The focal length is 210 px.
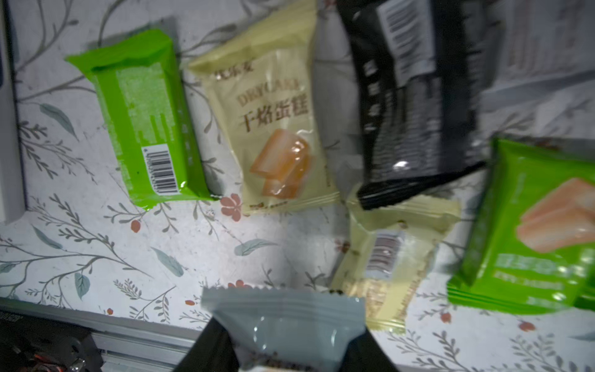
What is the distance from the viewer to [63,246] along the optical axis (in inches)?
6.59

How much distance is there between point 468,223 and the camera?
4.25 inches

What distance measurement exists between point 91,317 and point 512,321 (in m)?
0.333

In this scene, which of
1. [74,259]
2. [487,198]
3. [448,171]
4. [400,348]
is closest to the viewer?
[448,171]

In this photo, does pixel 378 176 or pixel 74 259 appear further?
pixel 74 259

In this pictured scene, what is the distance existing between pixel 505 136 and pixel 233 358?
138 mm

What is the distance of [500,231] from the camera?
0.094 m

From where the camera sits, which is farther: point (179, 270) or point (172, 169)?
point (179, 270)

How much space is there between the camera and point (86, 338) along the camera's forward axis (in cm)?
20.7

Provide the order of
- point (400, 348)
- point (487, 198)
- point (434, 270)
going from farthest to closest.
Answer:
point (400, 348)
point (434, 270)
point (487, 198)

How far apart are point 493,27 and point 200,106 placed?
12.3 centimetres

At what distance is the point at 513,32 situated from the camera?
71mm

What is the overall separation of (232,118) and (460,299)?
142mm

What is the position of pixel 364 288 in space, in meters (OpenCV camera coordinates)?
(0.040, 0.052, 0.109)

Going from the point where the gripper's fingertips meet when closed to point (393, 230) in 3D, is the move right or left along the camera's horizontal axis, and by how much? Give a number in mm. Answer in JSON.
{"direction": "right", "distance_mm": 48}

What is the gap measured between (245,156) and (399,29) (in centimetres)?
7.0

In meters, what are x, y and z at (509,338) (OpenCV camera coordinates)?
(0.137, 0.090, 0.129)

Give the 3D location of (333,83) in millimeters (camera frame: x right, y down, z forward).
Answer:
(20, -41, 94)

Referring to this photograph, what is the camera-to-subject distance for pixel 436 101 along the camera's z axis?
6.9 cm

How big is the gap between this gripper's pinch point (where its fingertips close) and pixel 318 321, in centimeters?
4.0

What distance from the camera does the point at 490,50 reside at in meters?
0.074

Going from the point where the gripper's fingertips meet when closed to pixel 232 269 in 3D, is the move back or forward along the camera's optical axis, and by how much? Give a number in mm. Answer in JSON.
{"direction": "forward", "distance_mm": 51}

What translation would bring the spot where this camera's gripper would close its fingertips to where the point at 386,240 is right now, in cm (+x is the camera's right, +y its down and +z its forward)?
(4.6, -2.5, 0.3)

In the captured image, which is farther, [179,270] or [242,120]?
[179,270]

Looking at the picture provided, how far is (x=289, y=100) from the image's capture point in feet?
0.272

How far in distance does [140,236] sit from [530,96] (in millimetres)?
225

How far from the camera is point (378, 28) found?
0.073 m
